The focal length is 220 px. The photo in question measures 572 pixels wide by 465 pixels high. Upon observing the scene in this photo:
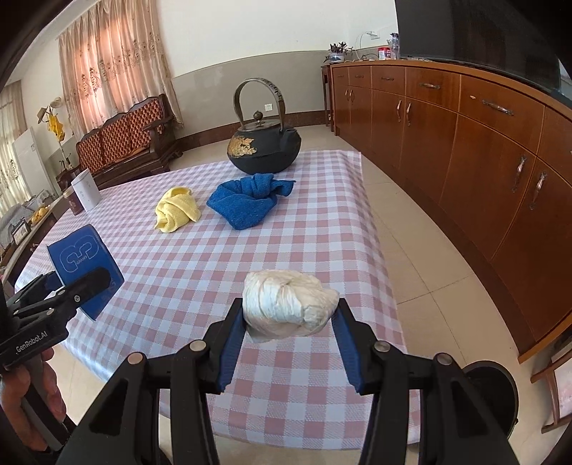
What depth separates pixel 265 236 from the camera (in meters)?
0.279

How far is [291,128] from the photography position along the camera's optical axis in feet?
1.195

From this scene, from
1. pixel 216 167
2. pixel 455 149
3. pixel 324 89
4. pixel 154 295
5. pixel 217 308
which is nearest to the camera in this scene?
pixel 217 308

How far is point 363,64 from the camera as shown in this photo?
1.034 metres

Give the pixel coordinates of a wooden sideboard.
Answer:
[483,143]

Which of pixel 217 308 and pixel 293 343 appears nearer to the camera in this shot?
pixel 293 343

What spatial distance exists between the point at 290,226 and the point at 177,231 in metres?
0.183

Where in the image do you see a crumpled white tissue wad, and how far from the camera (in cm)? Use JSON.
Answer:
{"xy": [288, 309], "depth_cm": 9.8}

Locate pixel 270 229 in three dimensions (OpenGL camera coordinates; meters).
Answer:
(-0.024, 0.022, -0.288)

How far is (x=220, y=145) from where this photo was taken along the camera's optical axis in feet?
7.363

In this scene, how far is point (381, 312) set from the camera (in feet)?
0.630

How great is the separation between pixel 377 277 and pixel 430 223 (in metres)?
0.930

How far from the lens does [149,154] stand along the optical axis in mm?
1655

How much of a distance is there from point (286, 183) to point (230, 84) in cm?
246.4

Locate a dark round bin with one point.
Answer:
(490, 390)

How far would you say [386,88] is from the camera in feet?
3.081

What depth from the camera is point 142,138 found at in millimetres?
1908

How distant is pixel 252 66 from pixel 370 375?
2723 millimetres

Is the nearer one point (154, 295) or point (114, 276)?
point (114, 276)

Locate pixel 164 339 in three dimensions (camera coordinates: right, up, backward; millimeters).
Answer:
(-127, -95, -184)
